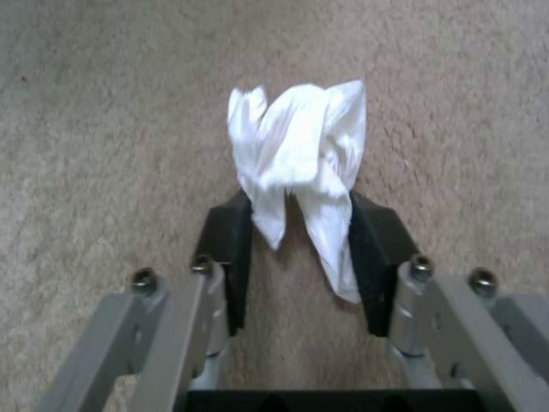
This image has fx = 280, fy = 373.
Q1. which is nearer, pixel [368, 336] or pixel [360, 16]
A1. Pixel [368, 336] is in front.

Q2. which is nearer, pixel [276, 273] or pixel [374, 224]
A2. Pixel [374, 224] is in front.

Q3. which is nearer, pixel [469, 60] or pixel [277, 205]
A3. Pixel [277, 205] is in front.

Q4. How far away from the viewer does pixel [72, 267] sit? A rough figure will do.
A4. It's about 0.12 metres away.

